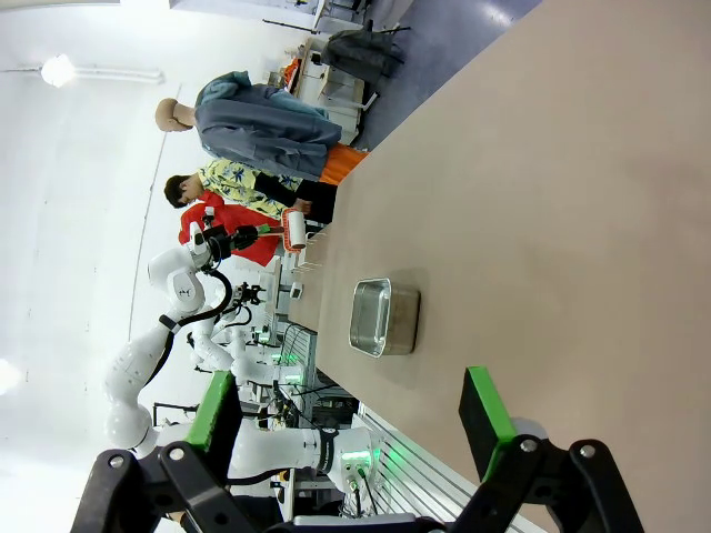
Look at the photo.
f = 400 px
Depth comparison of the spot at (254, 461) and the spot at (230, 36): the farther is the spot at (230, 36).
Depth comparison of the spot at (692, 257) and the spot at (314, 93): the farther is the spot at (314, 93).
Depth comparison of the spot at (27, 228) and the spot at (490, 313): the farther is the spot at (27, 228).
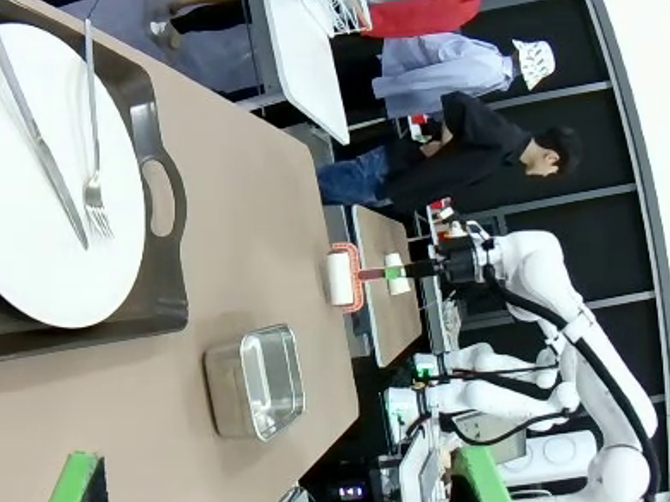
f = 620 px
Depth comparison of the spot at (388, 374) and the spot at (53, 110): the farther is the spot at (388, 374).
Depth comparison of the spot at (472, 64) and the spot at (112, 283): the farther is the spot at (472, 64).
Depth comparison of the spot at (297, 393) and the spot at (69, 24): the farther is the spot at (297, 393).
